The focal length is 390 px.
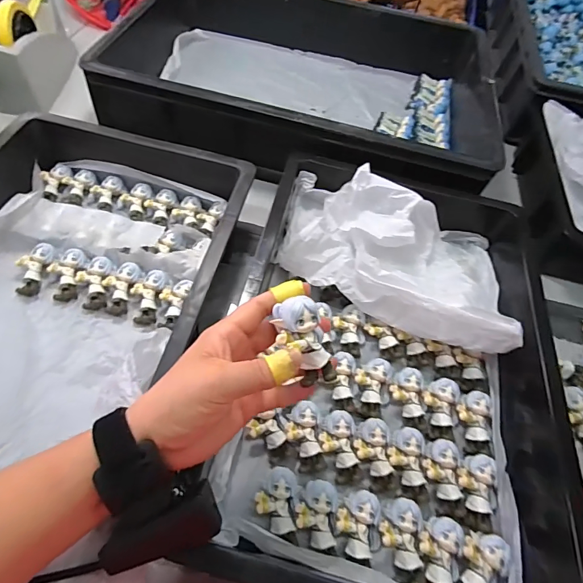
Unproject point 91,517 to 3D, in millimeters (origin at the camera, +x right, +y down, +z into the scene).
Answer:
(-121, 135, 233)

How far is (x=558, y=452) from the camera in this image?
1.134 feet

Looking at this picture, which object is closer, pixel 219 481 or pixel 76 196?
pixel 219 481

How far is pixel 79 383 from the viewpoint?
15.14 inches

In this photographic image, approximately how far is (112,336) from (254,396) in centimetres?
21.4

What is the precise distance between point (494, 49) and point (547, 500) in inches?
34.84

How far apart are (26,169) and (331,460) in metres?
0.50

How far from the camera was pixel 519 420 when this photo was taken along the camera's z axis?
41.8 centimetres

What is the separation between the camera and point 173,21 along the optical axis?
0.72m

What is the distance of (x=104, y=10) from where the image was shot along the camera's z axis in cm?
75.2

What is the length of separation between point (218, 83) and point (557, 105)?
1.857ft

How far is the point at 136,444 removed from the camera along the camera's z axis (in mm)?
215

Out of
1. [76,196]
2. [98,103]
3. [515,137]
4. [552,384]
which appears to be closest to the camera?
[552,384]

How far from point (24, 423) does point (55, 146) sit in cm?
35.0

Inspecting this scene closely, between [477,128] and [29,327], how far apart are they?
2.107 ft

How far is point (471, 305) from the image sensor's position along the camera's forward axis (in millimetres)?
413

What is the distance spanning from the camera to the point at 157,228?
1.514ft

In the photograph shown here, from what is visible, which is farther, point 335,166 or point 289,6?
point 289,6

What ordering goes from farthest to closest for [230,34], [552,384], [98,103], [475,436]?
[230,34] → [98,103] → [475,436] → [552,384]

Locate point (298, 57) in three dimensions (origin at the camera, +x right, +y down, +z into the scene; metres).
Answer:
(0.013, -0.476, 0.756)

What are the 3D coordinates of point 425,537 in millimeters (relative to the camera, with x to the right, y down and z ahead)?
(113, 209, 353)

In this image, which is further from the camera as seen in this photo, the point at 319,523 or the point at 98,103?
the point at 98,103

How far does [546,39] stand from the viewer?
78.9 cm
